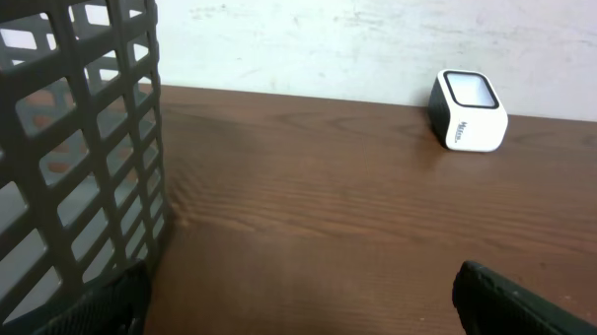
pixel x=222, y=59 distance from viewpoint ... 57.3 centimetres
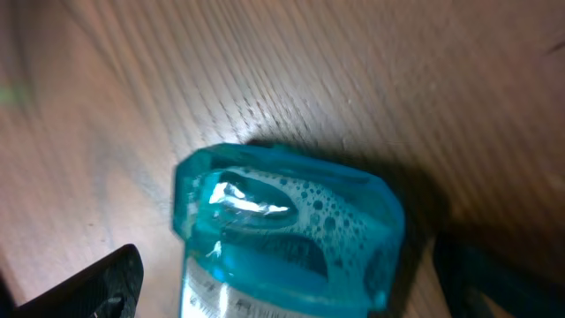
pixel x=387, y=144 distance from viewpoint ... 9.9 centimetres
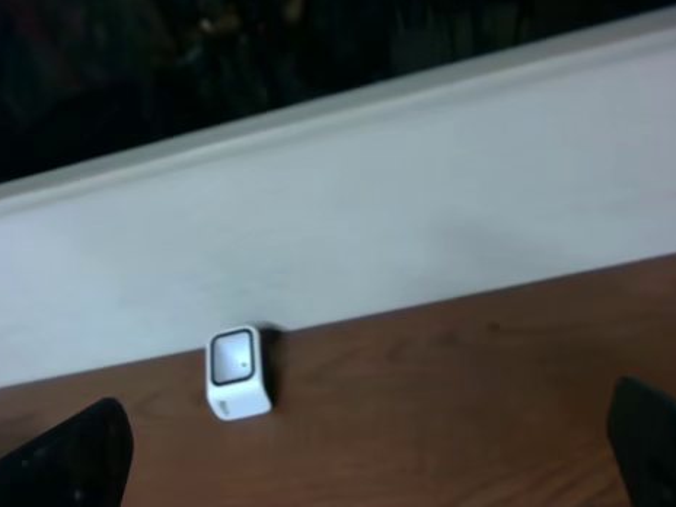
pixel x=268, y=191 distance from viewpoint ... 66.6 centimetres
